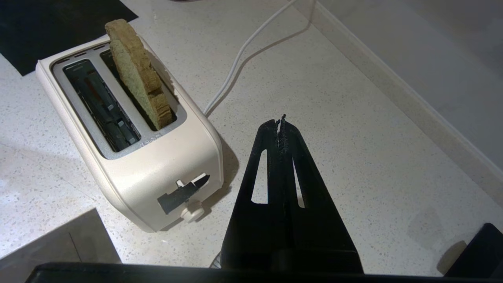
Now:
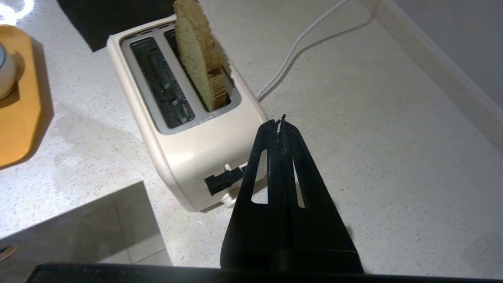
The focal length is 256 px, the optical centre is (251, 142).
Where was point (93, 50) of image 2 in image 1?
[23, 74]
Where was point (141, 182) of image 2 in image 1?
[94, 209]
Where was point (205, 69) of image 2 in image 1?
[145, 90]
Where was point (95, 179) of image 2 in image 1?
[39, 213]
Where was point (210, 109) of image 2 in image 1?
[157, 127]
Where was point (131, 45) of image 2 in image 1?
[64, 68]
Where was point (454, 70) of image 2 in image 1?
[384, 68]
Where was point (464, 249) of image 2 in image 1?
[408, 226]
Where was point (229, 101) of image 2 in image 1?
[175, 118]
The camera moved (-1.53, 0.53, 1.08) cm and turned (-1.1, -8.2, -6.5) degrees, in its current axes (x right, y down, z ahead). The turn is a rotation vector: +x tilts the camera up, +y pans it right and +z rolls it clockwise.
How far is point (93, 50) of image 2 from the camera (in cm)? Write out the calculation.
In image 1: (23, 74)
Lens distortion: small
With the camera's turn undone = (23, 74) rotated by (1.1, 8.2, 6.5) degrees = (89, 55)
Shift in y = 55 - 50 = 5 px, too small to triangulate
Depth ~ 47.5 cm
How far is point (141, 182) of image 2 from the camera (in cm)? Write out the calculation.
In image 1: (94, 209)
Lens distortion: small
With the camera's turn undone = (94, 209) rotated by (1.1, 8.2, 6.5) degrees = (135, 184)
Shift in x = 135 - 141 = -6 px, too small to triangulate
Depth ~ 37.6 cm
